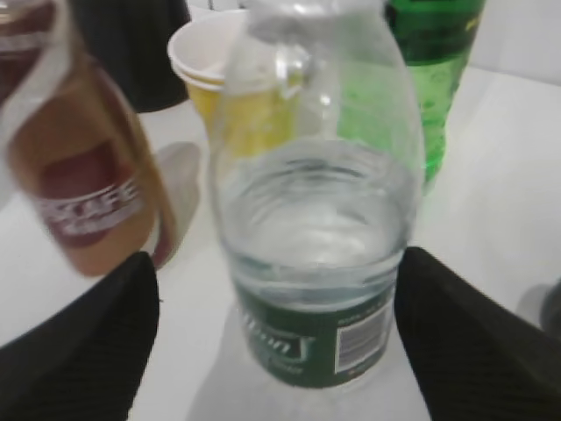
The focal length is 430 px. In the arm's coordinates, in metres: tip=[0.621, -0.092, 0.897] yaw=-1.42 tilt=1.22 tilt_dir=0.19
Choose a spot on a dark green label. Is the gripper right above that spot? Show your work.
Dark green label: pixel (435, 31)
Where the gripper would land: (299, 401)
Offset right in the image ≈ 0.064 m
Offset up in the image ≈ 0.090 m
Image right, in the arm's axes = (cos(yaw), sin(yaw)) = (cos(-1.42), sin(-1.42)) = (0.150, -0.989)
Image up, in the arm's axes = (-sin(yaw), cos(yaw)) = (0.989, 0.150)
Move = offset right · image right + offset up · image up = 0.064 · (0.150, -0.989) + 0.090 · (0.989, 0.150) = (0.099, -0.050) m
New position = tip + move = (0.621, -0.092) + (0.099, -0.050) = (0.720, -0.142) m
Distance to move = √(0.099² + (-0.050)²) = 0.111 m
Lined up (within 0.02 m)? 0.111 ≥ 0.02, so no
